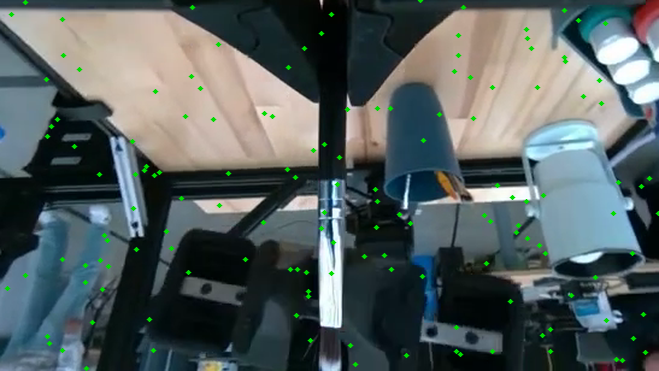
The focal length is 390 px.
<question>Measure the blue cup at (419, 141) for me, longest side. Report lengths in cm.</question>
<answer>Roughly 13.9 cm at its longest.</answer>
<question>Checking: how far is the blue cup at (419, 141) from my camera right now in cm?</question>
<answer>Maybe 40.7 cm.</answer>
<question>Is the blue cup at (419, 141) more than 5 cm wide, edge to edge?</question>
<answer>Yep.</answer>
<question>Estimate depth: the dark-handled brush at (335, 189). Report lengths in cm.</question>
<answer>Roughly 9.3 cm from the viewpoint.</answer>
